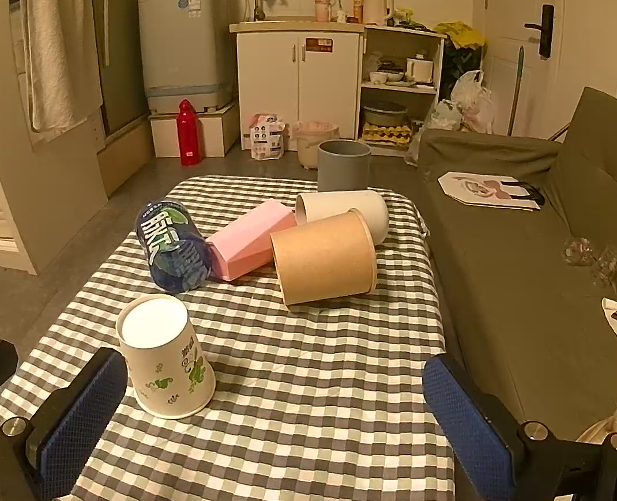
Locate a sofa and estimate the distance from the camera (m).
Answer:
[565,267], 0.751 m

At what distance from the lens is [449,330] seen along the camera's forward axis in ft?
3.091

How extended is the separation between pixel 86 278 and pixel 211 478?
1.167 m

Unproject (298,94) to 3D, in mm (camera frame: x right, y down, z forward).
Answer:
(-42, -894, 1905)

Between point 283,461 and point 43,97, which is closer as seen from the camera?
point 283,461

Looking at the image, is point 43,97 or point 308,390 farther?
point 43,97

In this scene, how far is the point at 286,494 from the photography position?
19.9 centimetres

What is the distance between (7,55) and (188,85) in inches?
44.79

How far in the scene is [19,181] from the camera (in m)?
0.950

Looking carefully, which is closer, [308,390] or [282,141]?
[308,390]

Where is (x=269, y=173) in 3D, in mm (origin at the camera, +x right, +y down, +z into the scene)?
(-202, -404, 1840)

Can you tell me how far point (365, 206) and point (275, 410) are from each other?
24.4cm

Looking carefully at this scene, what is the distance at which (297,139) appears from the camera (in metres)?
1.826

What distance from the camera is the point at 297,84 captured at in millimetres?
1872

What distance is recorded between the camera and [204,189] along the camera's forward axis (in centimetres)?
56.4

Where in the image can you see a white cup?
(347, 202)

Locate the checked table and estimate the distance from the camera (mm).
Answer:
(277, 467), 216 mm

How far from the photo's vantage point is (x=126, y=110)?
1.704 m

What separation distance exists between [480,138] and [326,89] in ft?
3.449

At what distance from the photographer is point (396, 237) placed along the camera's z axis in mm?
463
